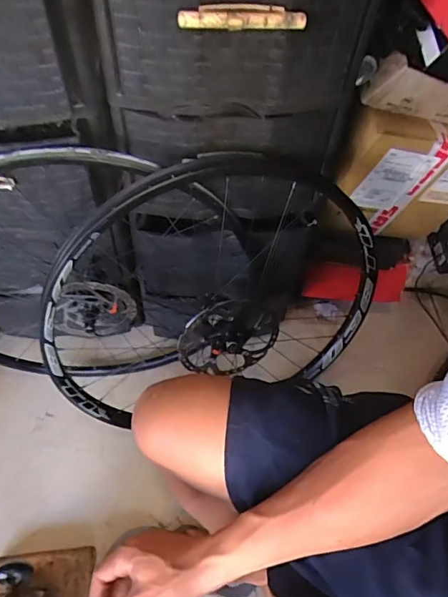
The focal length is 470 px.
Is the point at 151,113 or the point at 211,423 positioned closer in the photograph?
the point at 211,423

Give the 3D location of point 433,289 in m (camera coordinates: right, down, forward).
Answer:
(0.550, -0.025, 1.223)

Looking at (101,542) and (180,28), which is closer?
(180,28)

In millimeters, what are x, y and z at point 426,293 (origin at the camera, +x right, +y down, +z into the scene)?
(531, -14, 1218)

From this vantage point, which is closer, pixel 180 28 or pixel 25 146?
pixel 180 28

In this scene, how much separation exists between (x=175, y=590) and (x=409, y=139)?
698 millimetres

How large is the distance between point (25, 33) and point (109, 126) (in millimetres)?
165

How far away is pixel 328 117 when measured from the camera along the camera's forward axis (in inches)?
25.96

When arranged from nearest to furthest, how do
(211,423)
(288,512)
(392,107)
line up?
(288,512) < (211,423) < (392,107)

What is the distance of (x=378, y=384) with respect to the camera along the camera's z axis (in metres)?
1.160

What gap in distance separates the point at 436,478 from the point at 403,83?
0.571 m

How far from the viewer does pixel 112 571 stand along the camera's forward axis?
463 mm

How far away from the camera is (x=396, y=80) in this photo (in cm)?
69.1

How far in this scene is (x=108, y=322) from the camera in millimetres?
867

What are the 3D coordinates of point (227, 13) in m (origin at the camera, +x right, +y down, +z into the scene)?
(0.004, -0.308, 0.500)

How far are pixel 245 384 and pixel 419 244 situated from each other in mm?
740

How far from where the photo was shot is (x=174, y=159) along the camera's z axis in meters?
0.689

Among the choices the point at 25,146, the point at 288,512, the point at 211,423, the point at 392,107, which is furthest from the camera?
the point at 392,107

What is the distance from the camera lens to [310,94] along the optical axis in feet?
2.033

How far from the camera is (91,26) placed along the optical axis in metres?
0.543

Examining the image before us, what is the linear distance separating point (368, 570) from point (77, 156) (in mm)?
568

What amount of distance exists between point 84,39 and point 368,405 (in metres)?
0.533

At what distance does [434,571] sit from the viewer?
1.309 ft
